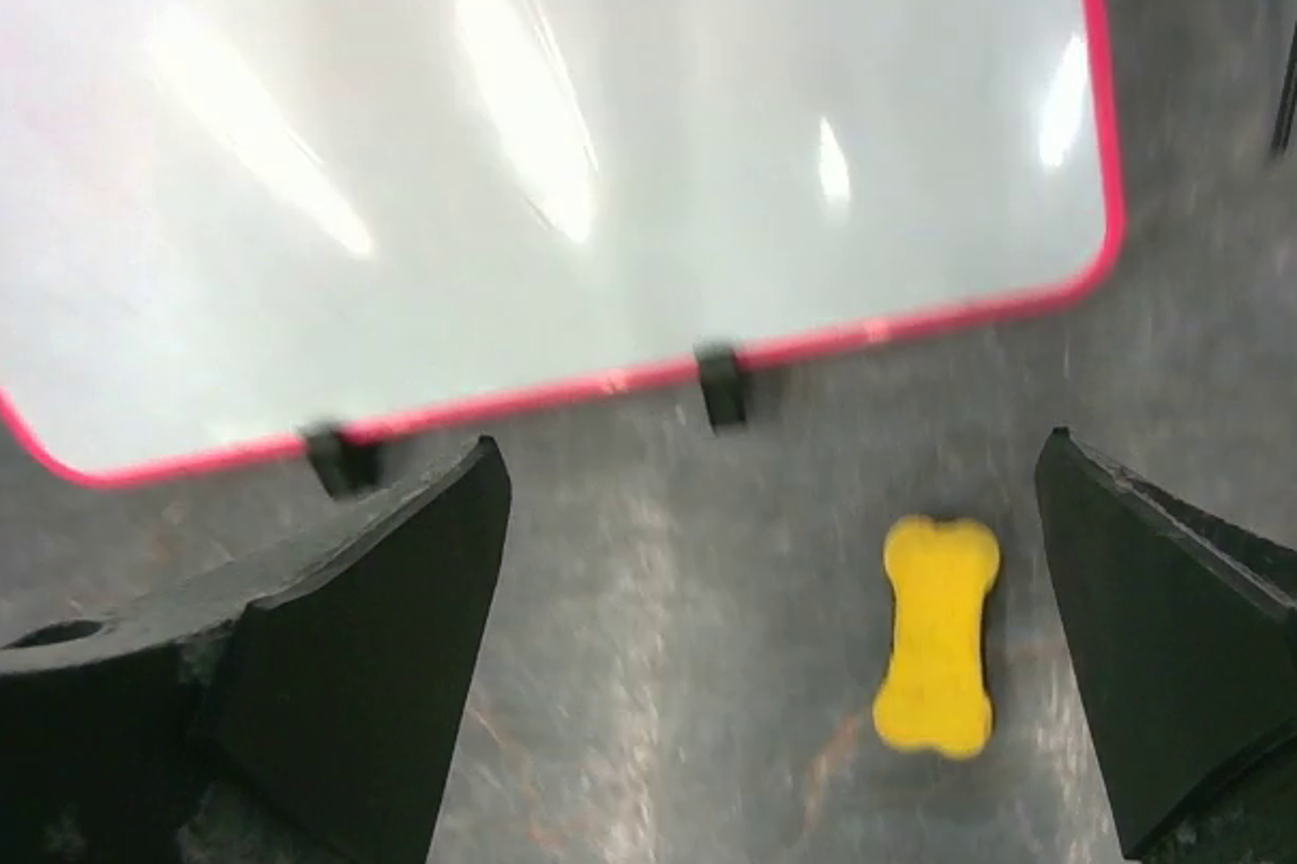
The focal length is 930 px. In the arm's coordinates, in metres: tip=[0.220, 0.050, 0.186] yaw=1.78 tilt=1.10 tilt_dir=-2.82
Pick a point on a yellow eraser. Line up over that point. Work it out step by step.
Yellow eraser: at (942, 556)
Going straight down, the gripper lands at: (893, 506)
Gap right in the picture: about 0.018 m
Gap up in the picture: about -0.017 m
Picture right, in the arm's axes = (cos(yaw), sin(yaw)) = (cos(1.78), sin(1.78)) = (-0.208, 0.978)
Picture up, in the arm's axes = (-sin(yaw), cos(yaw)) = (-0.978, -0.208)
Move = gap right * picture right + gap up * picture up = 0.018 * (-0.208, 0.978) + (-0.017) * (-0.978, -0.208) = (0.013, 0.021) m
New position = tip + move = (0.220, 0.050) + (0.013, 0.021) = (0.233, 0.071) m
Length of the move = sqrt(0.013^2 + 0.021^2) = 0.025 m
Lined up already (within 0.02 m)? 0.025 >= 0.02, so no
